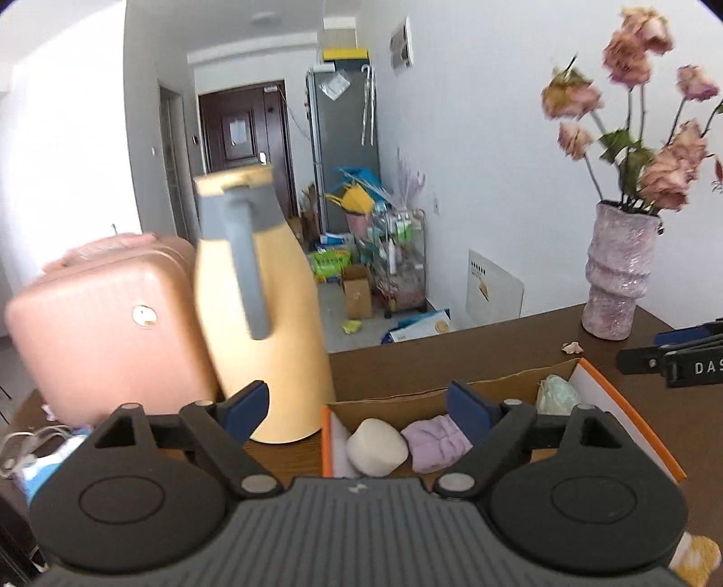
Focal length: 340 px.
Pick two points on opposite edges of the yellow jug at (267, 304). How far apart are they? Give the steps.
Actual size ≈ 12.6 cm
Opposite edges: (199, 318), (317, 295)
Size in the image = sqrt((317 - 199)^2 + (318 - 295)^2) = 120 px
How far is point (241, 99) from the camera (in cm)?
356.6
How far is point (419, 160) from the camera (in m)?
1.85
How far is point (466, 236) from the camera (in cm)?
147.3
